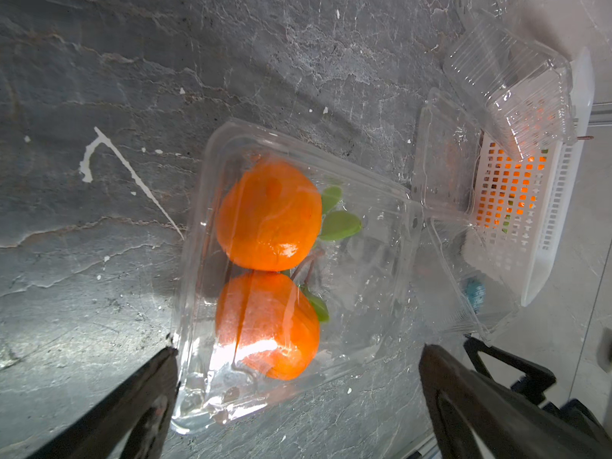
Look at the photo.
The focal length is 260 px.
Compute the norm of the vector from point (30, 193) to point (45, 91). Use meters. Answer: About 0.043m.
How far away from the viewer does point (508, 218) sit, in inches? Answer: About 16.0in.
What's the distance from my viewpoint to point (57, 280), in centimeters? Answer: About 12.4cm.
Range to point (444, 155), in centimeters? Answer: About 36.4cm.
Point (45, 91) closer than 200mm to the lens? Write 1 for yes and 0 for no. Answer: 1
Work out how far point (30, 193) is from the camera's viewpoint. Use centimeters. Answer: About 11.2cm.
